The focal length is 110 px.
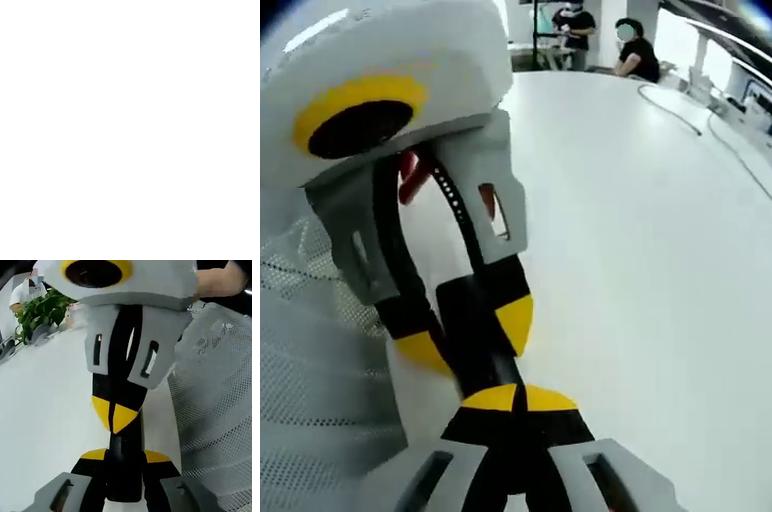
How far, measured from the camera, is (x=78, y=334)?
38.9 centimetres

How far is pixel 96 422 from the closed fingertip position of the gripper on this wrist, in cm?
4.8

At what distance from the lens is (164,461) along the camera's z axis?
70 mm

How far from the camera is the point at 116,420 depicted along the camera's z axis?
0.108 m

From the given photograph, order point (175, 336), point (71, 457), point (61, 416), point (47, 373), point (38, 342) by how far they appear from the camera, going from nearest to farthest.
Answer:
point (175, 336), point (71, 457), point (61, 416), point (47, 373), point (38, 342)

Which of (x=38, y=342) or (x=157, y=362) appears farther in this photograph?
(x=38, y=342)

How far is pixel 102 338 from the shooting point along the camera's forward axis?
0.081 metres

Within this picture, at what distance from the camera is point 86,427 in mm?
137

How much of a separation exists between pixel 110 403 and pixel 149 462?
6.3cm

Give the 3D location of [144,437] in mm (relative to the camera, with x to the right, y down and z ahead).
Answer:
(24, 67, 132)

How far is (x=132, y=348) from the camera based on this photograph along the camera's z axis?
0.267ft

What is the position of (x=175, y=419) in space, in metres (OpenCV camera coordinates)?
(0.077, 0.050, 0.154)

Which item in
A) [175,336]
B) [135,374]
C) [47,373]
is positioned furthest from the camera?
[47,373]

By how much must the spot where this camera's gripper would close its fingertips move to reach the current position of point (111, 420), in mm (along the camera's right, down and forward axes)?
(-14, -24, -5)

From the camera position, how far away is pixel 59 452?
106 millimetres

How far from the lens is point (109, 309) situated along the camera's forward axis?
0.066m

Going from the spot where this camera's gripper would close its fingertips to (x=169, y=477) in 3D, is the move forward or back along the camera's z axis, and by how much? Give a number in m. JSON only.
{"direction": "back", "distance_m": 0.069}

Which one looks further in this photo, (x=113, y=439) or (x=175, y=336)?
(x=113, y=439)

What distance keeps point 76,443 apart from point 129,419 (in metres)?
0.082

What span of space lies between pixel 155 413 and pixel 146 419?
0.019m

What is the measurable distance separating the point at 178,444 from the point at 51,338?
22.82 inches

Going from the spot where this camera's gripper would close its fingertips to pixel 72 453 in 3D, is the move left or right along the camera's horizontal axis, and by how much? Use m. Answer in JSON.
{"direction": "left", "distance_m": 0.067}

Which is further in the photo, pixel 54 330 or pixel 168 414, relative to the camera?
pixel 54 330

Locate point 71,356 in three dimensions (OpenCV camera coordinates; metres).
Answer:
(-0.144, -0.082, 0.264)

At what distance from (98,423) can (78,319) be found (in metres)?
0.465

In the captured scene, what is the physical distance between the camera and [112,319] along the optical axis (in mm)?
70
